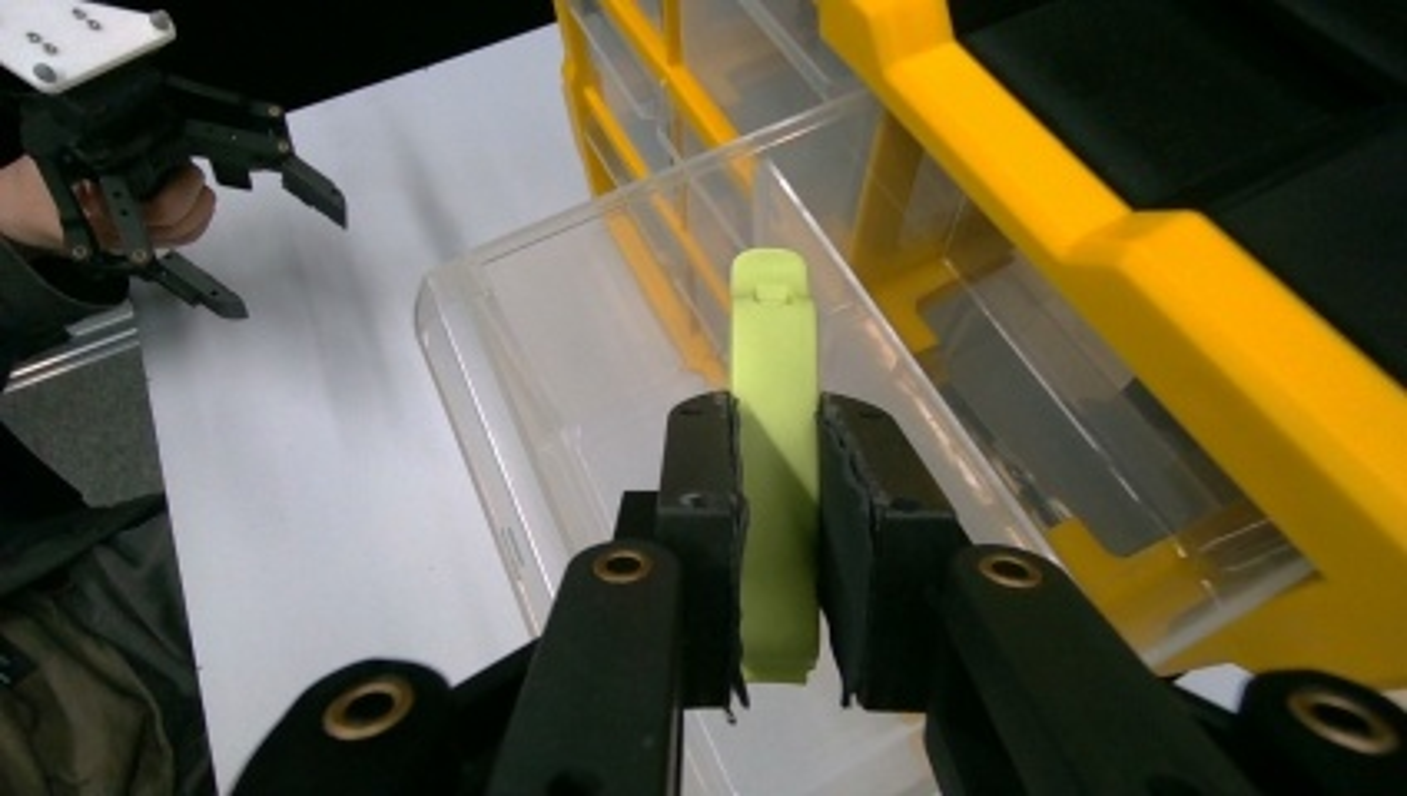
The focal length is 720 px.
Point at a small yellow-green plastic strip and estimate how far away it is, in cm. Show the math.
Pixel: (774, 310)
Opposite edges: (774, 250), (774, 681)
Apparent span = 681 - 250 = 431 px
Physical span ≈ 5.6 cm
Distance from the camera = focal length × physical span / apparent span = 720 × 5.6 / 431 = 9.4 cm
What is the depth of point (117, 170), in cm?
34.8
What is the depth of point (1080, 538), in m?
0.19
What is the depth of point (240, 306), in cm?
35.8
